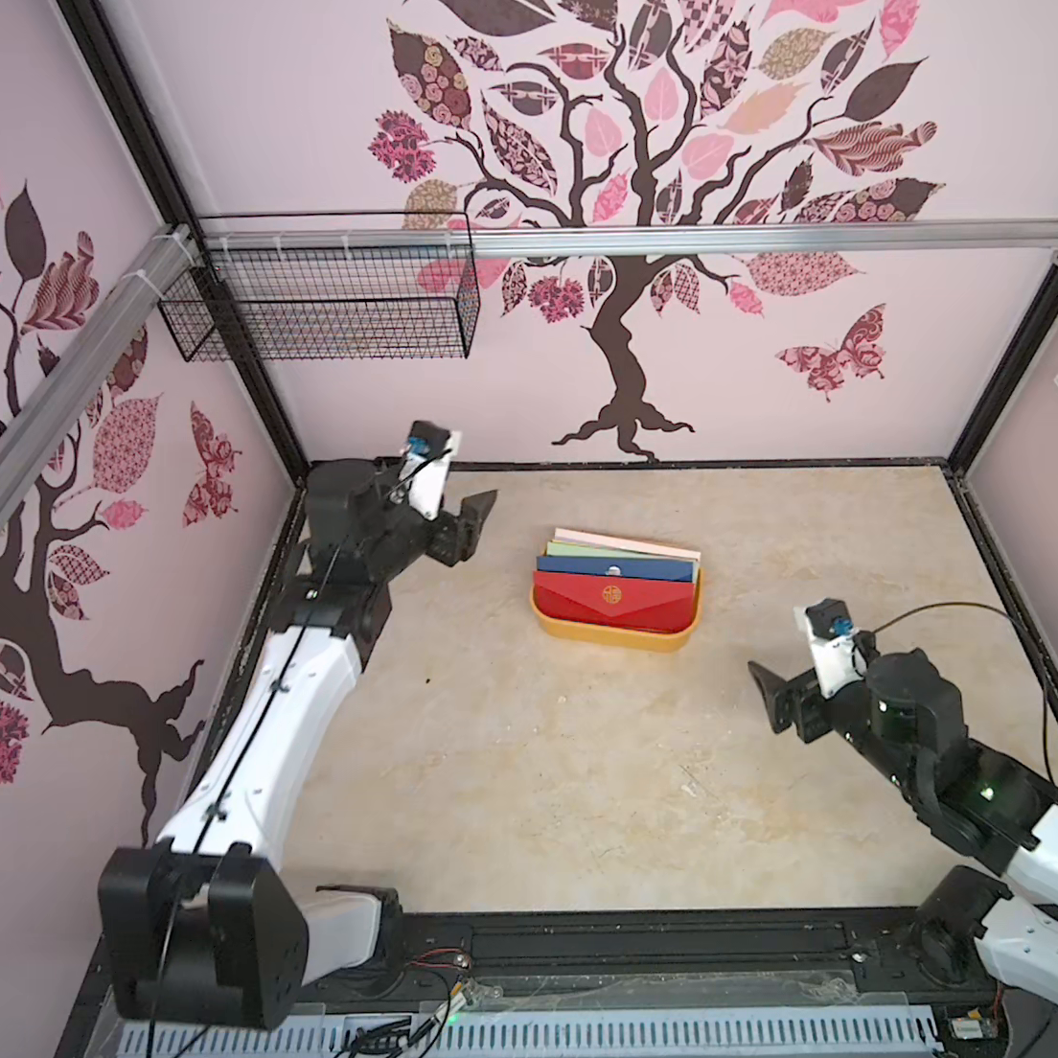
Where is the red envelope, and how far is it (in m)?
(595, 600), 0.948 m
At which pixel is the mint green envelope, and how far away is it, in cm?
(556, 548), 102.6 cm
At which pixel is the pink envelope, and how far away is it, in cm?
(594, 540), 104.8 cm
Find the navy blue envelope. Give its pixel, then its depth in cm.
(647, 569), 98.5 cm
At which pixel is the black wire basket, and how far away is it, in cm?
(217, 310), 101.0 cm
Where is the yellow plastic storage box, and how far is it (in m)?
(567, 628), 0.959 m
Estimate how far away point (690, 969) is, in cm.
74.6
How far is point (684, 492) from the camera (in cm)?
120.5
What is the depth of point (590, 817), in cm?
85.6
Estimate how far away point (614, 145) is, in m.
0.887
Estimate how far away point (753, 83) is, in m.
0.828
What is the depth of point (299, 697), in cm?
49.7
